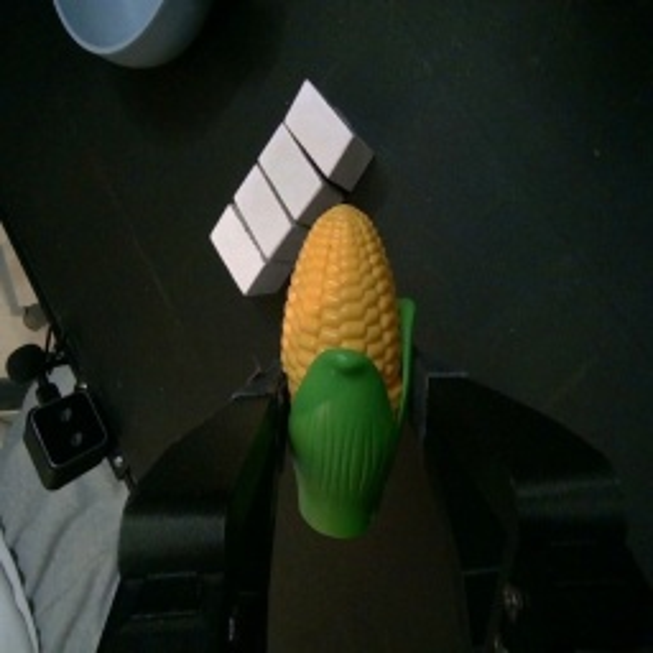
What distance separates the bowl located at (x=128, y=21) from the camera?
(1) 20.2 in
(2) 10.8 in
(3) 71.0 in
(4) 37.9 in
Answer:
2
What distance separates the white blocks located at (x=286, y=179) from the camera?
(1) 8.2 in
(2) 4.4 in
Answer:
1
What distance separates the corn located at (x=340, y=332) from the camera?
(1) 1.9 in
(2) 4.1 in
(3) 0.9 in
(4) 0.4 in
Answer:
2
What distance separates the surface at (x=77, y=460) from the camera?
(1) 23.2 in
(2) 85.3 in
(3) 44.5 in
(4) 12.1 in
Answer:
4
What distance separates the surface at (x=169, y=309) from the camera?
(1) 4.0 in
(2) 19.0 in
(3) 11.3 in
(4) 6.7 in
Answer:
3
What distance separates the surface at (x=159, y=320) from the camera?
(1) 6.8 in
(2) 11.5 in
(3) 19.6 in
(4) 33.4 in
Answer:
2
